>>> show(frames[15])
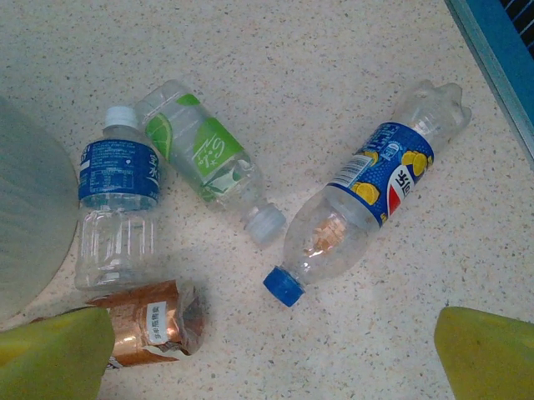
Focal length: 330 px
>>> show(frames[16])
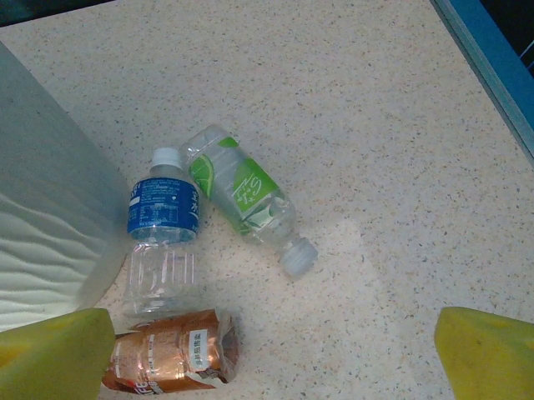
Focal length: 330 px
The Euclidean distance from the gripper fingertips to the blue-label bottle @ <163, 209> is 21.4 cm.
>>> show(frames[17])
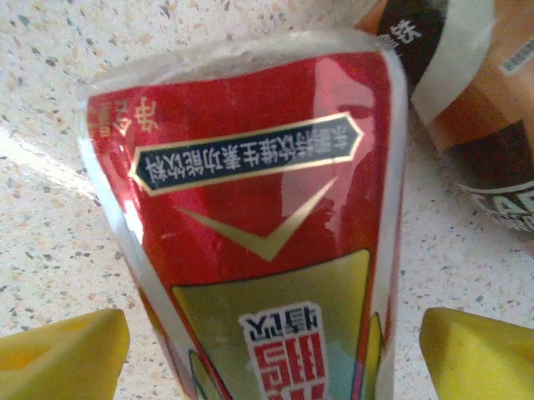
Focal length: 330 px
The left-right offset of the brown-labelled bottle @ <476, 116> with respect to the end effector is 5.4 cm right.
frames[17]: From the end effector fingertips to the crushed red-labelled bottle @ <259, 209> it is 4.9 cm.
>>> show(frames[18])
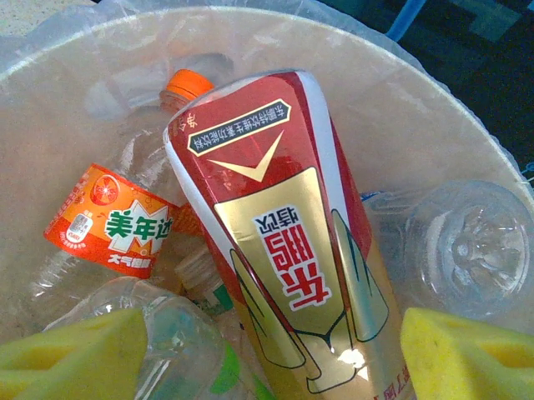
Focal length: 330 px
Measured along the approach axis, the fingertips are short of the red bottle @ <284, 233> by 3.2 cm.
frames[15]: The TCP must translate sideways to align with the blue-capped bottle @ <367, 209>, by 7.3 cm right.
